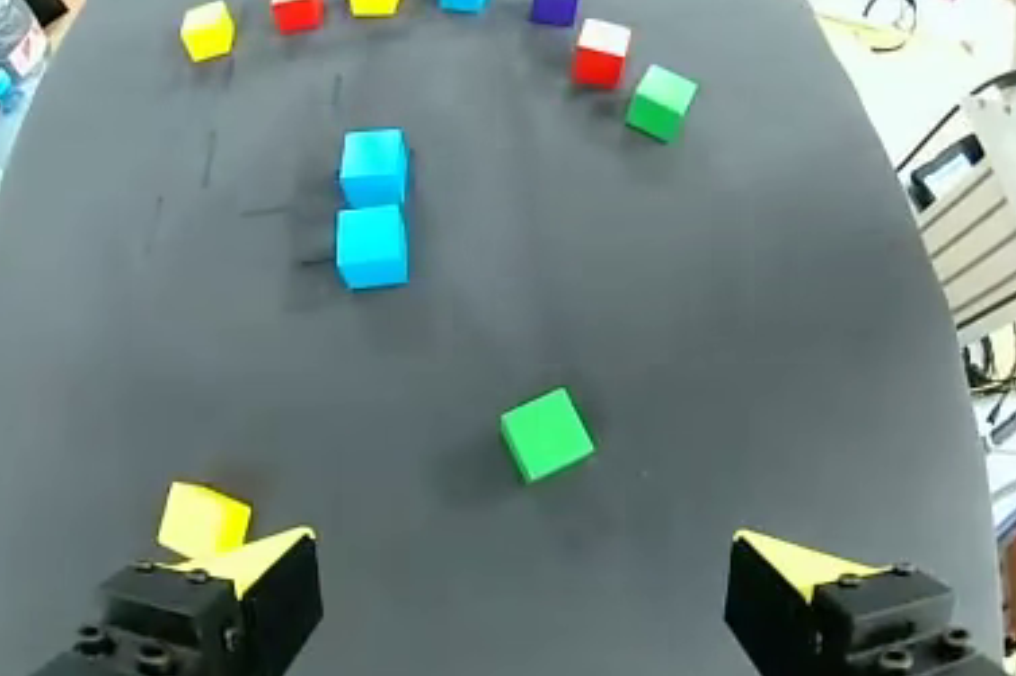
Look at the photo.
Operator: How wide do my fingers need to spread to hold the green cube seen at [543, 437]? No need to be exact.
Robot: 35 mm
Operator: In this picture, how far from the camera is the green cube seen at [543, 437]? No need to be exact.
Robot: 231 mm
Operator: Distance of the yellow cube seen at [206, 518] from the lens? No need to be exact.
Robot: 209 mm
